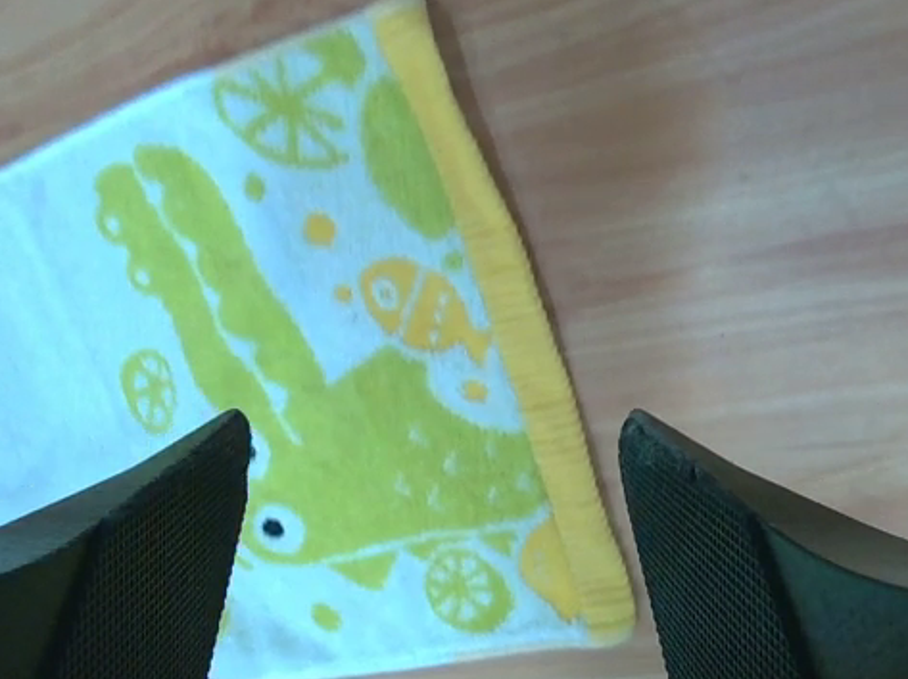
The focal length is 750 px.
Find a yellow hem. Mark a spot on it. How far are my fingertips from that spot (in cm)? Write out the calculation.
Where the fingertips would meet: pixel (435, 432), depth ≈ 14.9 cm
Yellow hem: pixel (400, 18), depth ≈ 22.9 cm
Ahead = object depth - fingertip depth = 22.9 - 14.9 = 8.0 cm
Right of the fingertips ≈ -1.1 cm
Down from the fingertips ≈ -11.7 cm
Distance = √(ahead² + right² + down²) = √(8.0² + (-1.1)² + (-11.7)²) = 14.2 cm
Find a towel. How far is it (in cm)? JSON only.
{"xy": [277, 238], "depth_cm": 26.3}
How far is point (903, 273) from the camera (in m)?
0.218
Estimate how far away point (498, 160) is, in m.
0.237
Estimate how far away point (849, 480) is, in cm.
24.1
